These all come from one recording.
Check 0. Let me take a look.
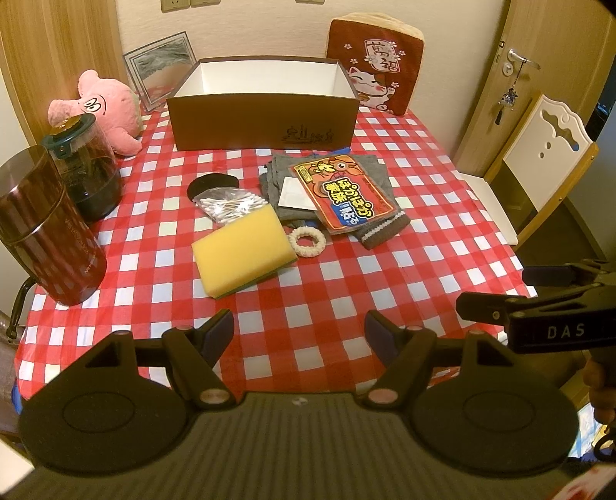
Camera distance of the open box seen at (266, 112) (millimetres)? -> 457 mm
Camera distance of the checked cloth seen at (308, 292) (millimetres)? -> 347 mm
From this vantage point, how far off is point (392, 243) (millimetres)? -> 404 mm
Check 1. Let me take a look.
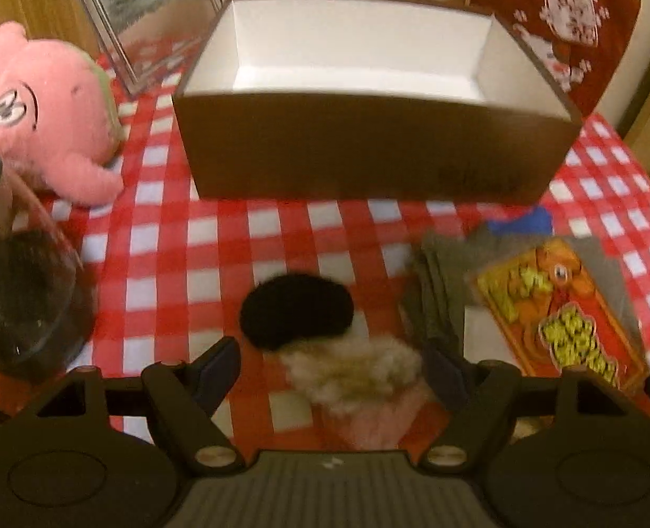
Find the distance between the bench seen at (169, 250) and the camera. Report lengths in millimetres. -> 324 mm
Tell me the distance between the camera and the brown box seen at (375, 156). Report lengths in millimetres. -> 310 mm
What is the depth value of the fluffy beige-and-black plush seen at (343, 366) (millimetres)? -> 252 mm
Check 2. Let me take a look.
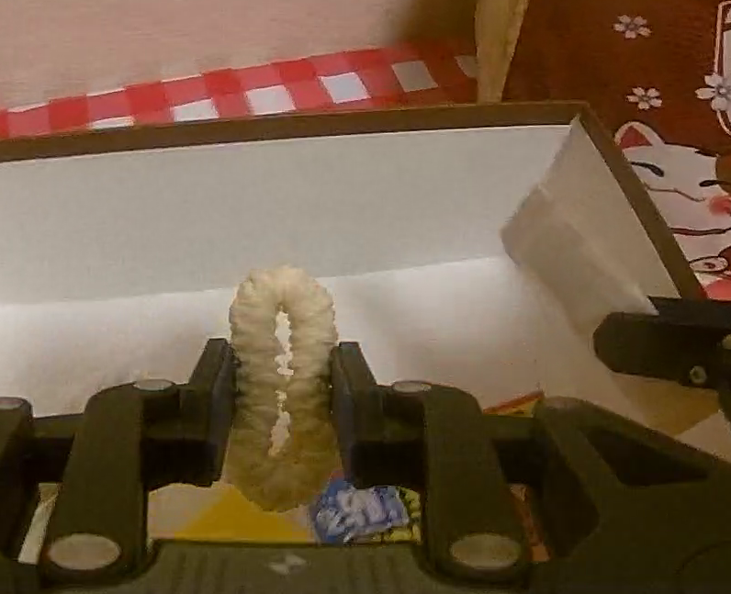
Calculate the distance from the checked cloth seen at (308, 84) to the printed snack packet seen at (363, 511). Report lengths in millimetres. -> 300 mm
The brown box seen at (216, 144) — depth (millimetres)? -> 269 mm
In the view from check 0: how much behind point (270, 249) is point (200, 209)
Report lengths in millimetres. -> 107 mm
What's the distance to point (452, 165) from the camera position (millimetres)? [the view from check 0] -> 533 mm
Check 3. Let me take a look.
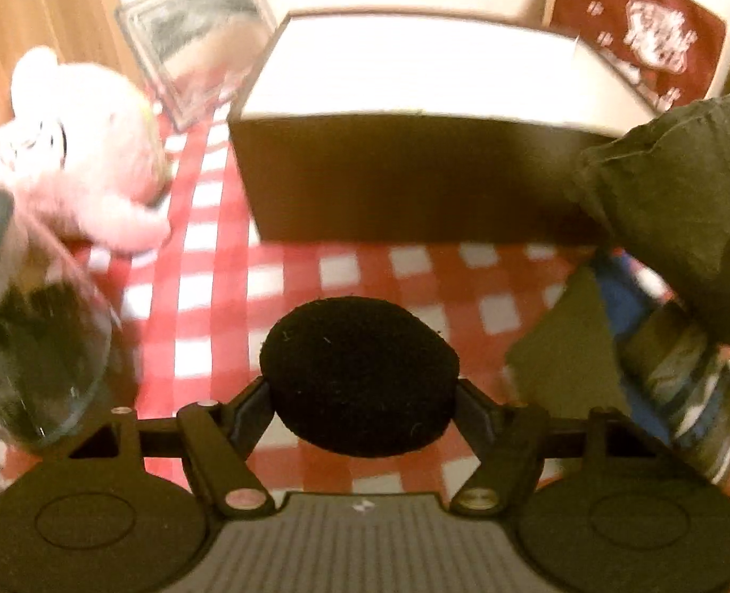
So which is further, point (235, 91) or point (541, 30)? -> point (235, 91)
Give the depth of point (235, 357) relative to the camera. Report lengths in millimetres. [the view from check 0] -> 289 mm
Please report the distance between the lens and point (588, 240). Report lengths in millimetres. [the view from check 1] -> 290 mm
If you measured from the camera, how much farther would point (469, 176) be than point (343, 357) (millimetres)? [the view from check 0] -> 798 mm
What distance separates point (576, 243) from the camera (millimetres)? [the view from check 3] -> 300 mm
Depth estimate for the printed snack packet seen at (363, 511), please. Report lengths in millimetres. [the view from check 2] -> 273 mm
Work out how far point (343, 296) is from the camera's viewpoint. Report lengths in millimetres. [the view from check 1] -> 304 mm
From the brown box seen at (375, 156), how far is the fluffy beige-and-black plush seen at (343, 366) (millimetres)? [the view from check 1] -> 167 mm
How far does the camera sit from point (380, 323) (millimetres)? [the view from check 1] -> 299 mm
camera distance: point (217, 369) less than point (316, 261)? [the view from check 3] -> yes
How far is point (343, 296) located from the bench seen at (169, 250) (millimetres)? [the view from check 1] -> 155 mm
